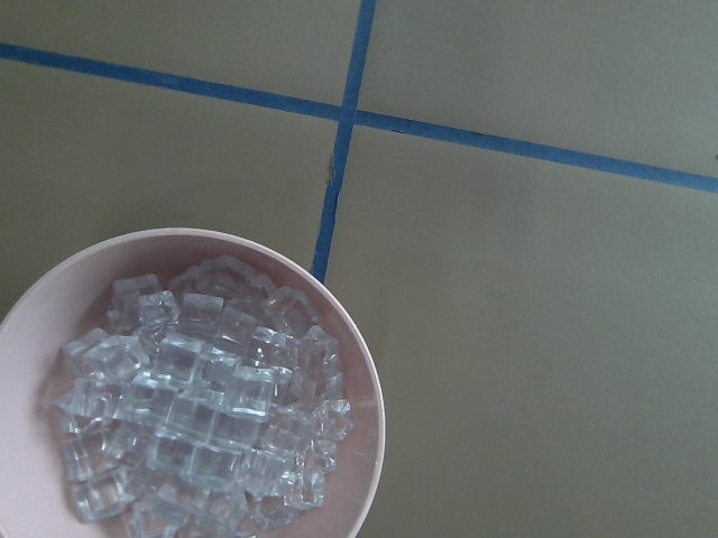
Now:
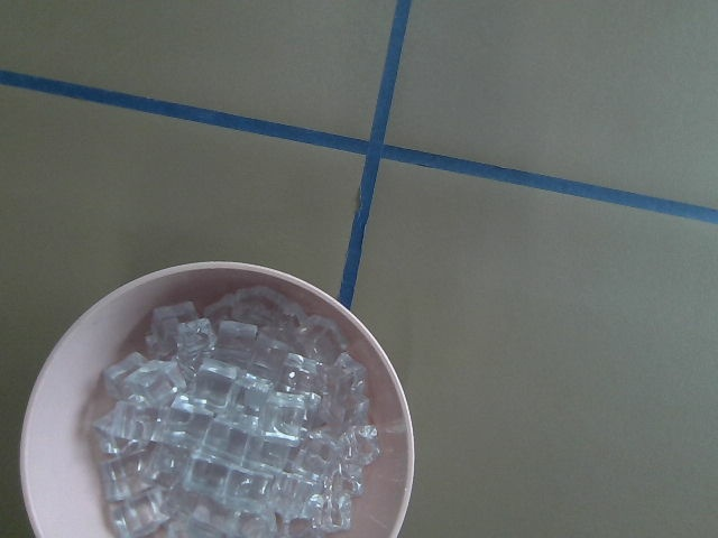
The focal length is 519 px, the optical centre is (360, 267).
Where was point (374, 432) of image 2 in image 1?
[347, 406]
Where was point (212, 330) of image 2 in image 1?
[175, 302]
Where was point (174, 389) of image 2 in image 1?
[137, 365]
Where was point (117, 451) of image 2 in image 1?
[78, 430]
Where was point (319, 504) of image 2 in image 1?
[290, 482]
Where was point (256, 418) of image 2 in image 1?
[222, 393]
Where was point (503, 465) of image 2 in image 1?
[482, 440]
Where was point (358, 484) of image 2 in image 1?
[331, 460]
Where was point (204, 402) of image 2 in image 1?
[169, 378]
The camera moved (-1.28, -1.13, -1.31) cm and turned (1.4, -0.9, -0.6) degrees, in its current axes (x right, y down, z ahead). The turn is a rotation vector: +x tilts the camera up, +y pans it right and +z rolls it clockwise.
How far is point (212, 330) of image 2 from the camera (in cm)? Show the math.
In image 1: (175, 302)
Lens distortion: small
With the camera's turn undone = (175, 302) rotated by (-1.4, 0.9, 0.6) degrees = (183, 313)
Shift in x = 183 - 212 = -29 px
Pixels from centre = 183 - 360 = -177 px
Depth = (focal length * move right - pixels from centre * move ahead) / shift = (519 * (-1.28) - (-177) * (-1.31)) / (-29) = (-664.32 - 231.87) / (-29) = -896.19 / (-29) = 30.9 cm
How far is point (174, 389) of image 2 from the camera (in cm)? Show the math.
In image 1: (137, 365)
Lens distortion: small
With the camera's turn undone = (137, 365) rotated by (-1.4, 0.9, 0.6) degrees = (144, 375)
Shift in x = 144 - 174 = -30 px
Pixels from centre = 144 - 360 = -216 px
Depth = (focal length * move right - pixels from centre * move ahead) / shift = (519 * (-1.28) - (-216) * (-1.31)) / (-30) = (-664.32 - 282.96) / (-30) = -947.28 / (-30) = 31.6 cm
